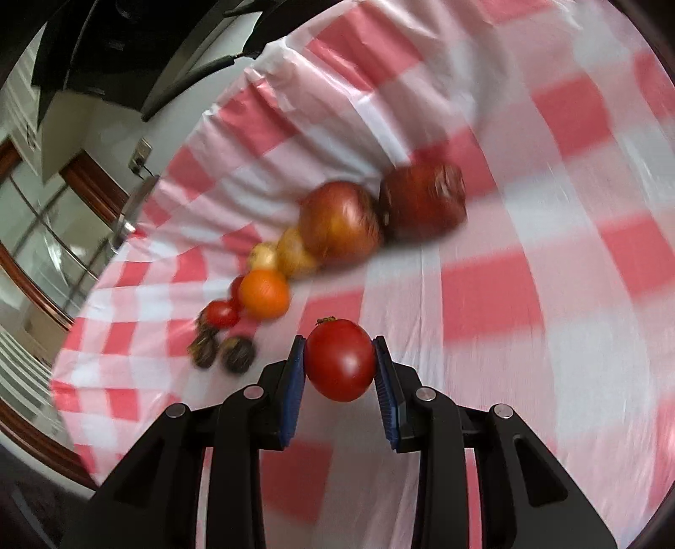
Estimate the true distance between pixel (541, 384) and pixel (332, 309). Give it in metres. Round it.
0.15
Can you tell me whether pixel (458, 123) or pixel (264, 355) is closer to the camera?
pixel (458, 123)
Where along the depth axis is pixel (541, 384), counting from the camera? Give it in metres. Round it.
0.08
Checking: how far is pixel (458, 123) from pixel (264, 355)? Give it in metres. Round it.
0.24
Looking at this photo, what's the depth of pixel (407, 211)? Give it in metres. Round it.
0.16
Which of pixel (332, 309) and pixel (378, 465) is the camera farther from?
pixel (332, 309)
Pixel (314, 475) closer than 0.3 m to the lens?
Yes
